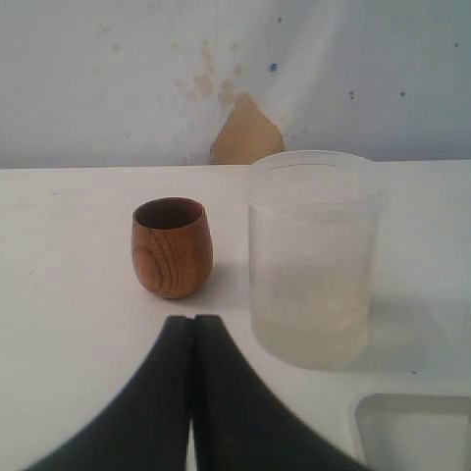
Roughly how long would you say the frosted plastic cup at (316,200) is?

Somewhere around 162 mm.

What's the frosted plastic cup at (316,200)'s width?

Probably around 84 mm.

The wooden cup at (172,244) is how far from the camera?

It's roughly 403 mm from the lens.

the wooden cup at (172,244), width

Close to 71 mm.

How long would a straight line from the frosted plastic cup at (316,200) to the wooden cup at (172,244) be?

About 137 mm apart.

